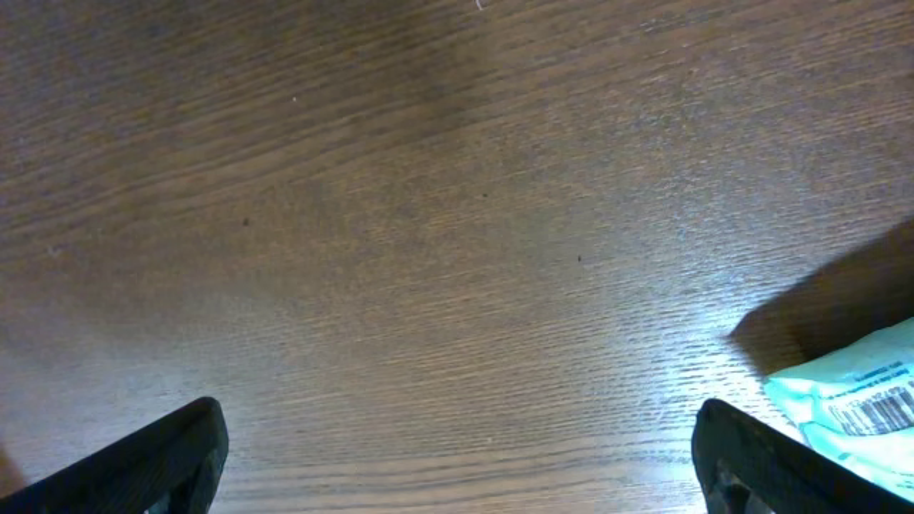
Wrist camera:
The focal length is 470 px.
Operator: If the camera had to dodge the printed barcode, which way should it dodge, right or left? Return JSON.
Robot: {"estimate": "left"}
Operator: Suppose a half-photo thumbnail must exclude the printed barcode. Which half, left or right, should it show? Return JSON.
Robot: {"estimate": "left"}
Operator: If the gripper moved sideways into the teal packet at column 843, row 394, which side of the gripper, right or left, would lead into the contact, as the camera sees it? Return JSON.
Robot: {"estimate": "right"}
